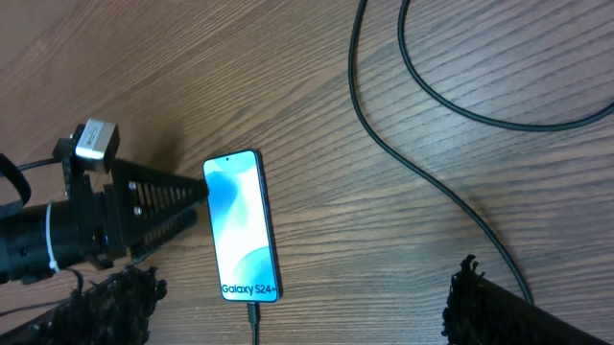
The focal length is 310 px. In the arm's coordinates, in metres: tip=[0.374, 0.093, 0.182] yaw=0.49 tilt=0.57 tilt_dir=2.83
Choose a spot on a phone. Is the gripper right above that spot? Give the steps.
Phone: pixel (240, 215)
Going straight down, the gripper lands at: (395, 206)
Error right in the image ≈ -0.159 m
Error up in the image ≈ -0.018 m
Image right, in the arm's axes = (cos(yaw), sin(yaw)) = (cos(0.49), sin(0.49)) = (0.882, 0.471)
Image up, in the arm's axes = (-sin(yaw), cos(yaw)) = (-0.471, 0.882)
Move = error right × image right + error up × image up = -0.159 × (0.882, 0.471) + (-0.018) × (-0.471, 0.882) = (-0.132, -0.091) m
Target = tip + move = (0.374, 0.093) + (-0.132, -0.091) = (0.242, 0.002) m
Distance to move = √((-0.132)² + (-0.091)²) = 0.160 m
Lined up (within 0.02 m)? 0.160 ≥ 0.02, so no
